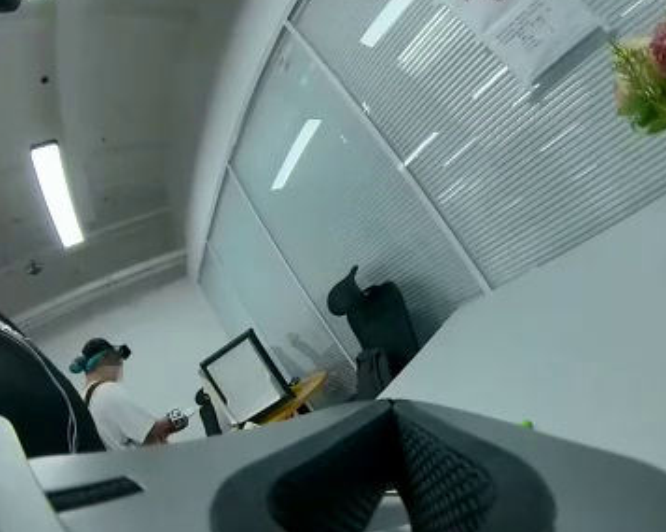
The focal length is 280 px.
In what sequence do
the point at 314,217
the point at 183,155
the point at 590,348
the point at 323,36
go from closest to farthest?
the point at 590,348 → the point at 323,36 → the point at 314,217 → the point at 183,155

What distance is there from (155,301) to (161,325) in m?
0.344

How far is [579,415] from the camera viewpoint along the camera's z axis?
0.221 m

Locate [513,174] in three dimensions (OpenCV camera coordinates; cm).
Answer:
(59.2, -31.6, 79.1)

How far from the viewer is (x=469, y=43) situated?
0.739 metres

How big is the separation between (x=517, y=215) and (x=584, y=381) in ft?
2.398

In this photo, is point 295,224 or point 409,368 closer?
point 409,368

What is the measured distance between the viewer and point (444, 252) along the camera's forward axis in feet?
3.583

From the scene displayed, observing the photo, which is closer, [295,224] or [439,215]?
[439,215]

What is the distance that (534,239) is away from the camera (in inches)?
31.73

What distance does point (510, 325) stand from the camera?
57.9 centimetres

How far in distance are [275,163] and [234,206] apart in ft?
2.448

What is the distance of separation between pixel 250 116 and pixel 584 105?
6.009 ft

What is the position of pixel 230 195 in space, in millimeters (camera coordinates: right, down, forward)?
(-847, -570, 2302)

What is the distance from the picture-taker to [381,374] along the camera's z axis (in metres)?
1.187

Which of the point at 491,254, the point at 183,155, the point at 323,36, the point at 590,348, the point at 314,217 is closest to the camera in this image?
the point at 590,348

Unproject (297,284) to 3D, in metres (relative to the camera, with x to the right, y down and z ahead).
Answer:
(-0.249, 0.129, 2.007)

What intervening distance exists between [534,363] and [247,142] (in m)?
2.051

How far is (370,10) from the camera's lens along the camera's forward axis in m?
0.950

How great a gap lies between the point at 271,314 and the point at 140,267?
213.3 centimetres

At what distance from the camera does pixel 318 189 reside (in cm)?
152.5

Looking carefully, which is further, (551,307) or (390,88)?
(390,88)

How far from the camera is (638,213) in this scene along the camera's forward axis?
1.563 ft
